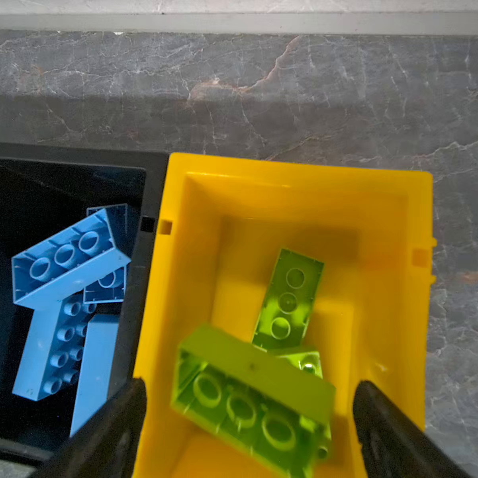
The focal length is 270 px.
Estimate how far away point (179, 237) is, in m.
0.127
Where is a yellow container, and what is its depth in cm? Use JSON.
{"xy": [361, 246], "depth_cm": 18.2}
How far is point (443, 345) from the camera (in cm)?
17.2
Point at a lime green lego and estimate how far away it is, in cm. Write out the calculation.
Location: (289, 299)
Edges: (265, 296), (311, 310)
Size in the image = sqrt((311 - 265)**2 + (310 - 296)**2) = 48 px
Physical size ~ 3.1 cm
Distance from the camera = focal length * physical size / size in the image = 270 * 3.1 / 48 = 17.4 cm
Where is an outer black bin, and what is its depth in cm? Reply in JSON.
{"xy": [29, 190], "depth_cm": 17.3}
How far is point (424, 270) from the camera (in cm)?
10.8
